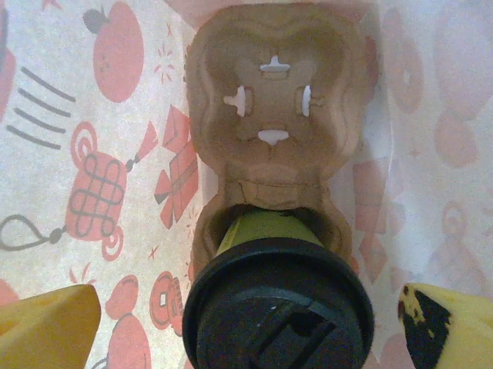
1. If this were one lens of a stereo pair, which would show the larger disparity between left and right images: the cardboard carrier at column 273, row 115 or the takeout coffee at column 277, row 307?
the takeout coffee
2. If depth is the z coordinate along the optical axis, pointing away from the lens, is the depth of the takeout coffee at column 277, row 307 lower than that of the cardboard carrier at column 273, row 115?
yes
